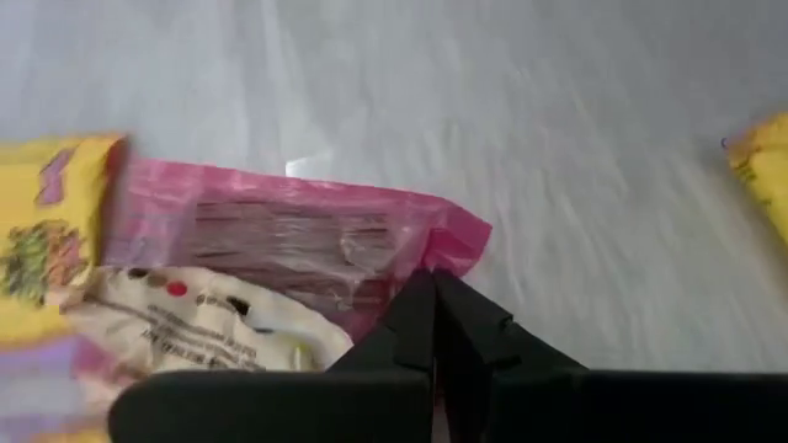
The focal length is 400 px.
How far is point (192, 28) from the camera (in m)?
0.15
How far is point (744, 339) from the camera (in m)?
0.10
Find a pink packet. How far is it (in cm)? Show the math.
Pixel: (289, 240)
Endpoints: (113, 224), (416, 270)
Apparent size = sqrt((416 - 113)**2 + (270 - 224)**2) = 306 px
Physical size ~ 9.2 cm
Depth = focal length * physical size / apparent size = 400 * 9.2 / 306 = 12.0 cm
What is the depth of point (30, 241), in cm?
11.2
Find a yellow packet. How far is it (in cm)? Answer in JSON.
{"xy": [49, 228], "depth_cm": 11.3}
